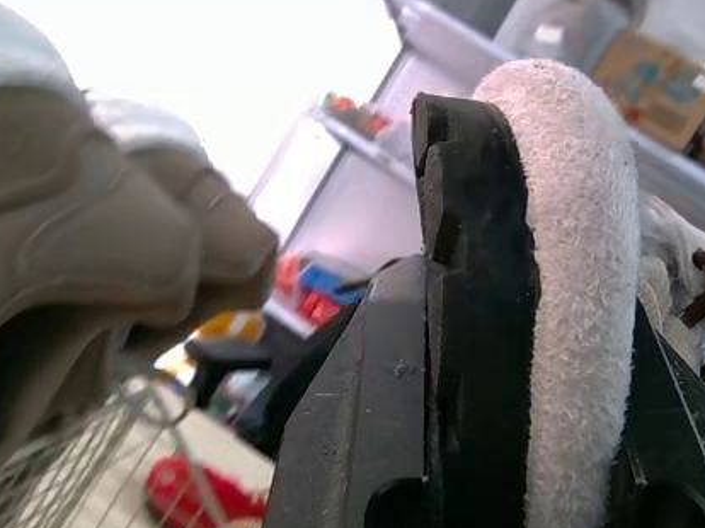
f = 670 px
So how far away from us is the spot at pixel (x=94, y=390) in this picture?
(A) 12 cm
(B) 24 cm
(B)
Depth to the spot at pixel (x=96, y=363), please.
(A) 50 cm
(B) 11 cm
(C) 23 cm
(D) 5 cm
(C)
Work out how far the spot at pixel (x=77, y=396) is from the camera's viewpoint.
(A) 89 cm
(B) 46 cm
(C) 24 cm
(C)
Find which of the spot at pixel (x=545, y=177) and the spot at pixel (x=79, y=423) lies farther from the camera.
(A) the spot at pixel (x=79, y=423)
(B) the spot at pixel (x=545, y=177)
(A)
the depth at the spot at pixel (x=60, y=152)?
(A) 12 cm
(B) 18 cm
(B)
